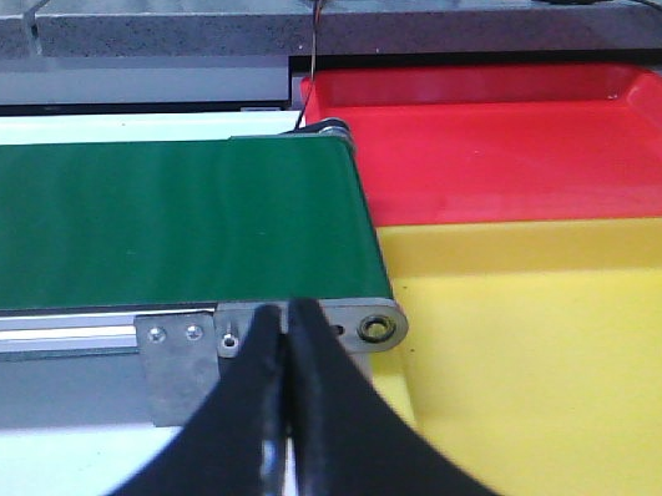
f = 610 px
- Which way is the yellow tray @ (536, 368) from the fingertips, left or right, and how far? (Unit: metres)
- 0.125 m right
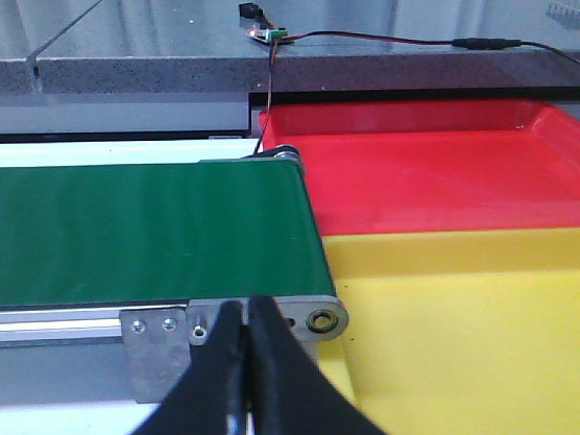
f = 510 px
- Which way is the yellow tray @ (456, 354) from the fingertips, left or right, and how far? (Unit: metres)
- 0.125 m right
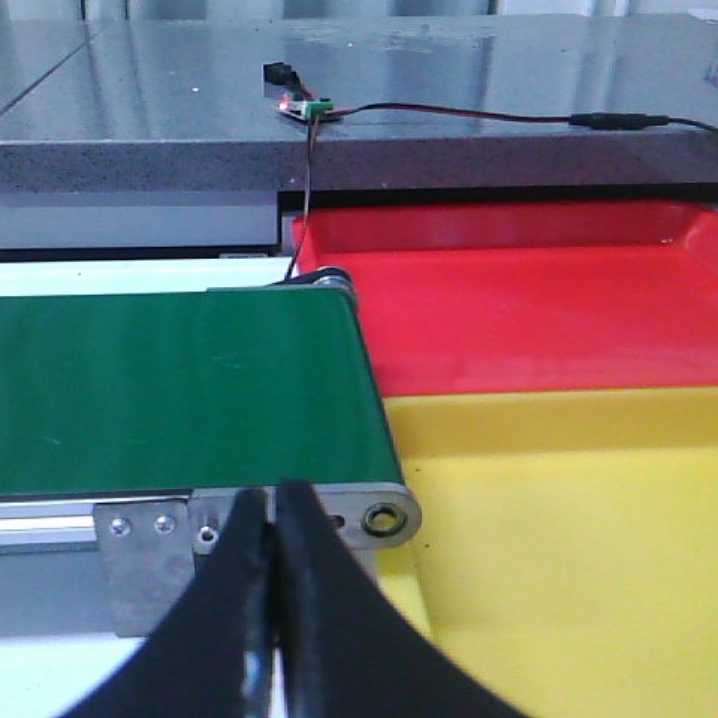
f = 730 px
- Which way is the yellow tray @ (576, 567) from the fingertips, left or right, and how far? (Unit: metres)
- 0.126 m right
